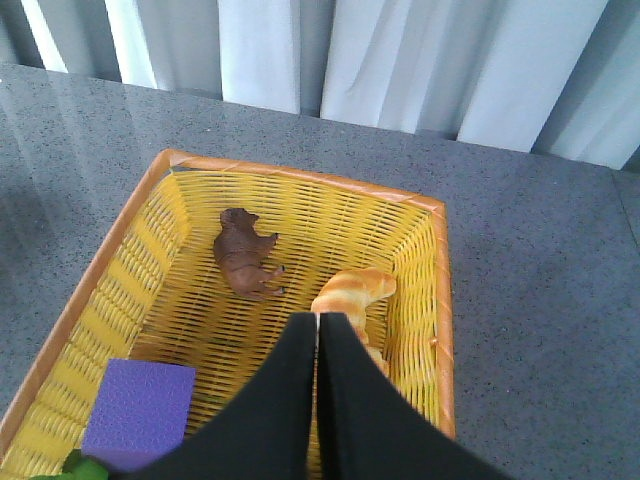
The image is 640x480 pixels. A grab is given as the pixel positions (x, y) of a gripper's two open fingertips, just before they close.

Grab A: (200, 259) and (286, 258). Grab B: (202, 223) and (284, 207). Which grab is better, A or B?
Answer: A

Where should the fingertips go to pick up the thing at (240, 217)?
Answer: [[203, 262], [289, 251]]

